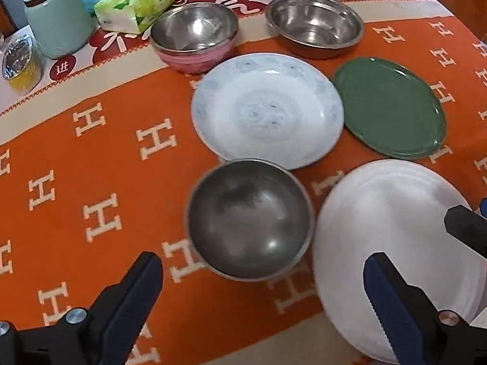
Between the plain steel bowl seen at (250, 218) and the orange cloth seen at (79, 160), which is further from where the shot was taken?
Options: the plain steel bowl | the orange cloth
the orange cloth
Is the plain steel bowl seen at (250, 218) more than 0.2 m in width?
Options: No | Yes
No
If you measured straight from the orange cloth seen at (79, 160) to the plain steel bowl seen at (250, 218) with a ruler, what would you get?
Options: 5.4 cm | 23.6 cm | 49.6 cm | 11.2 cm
23.6 cm
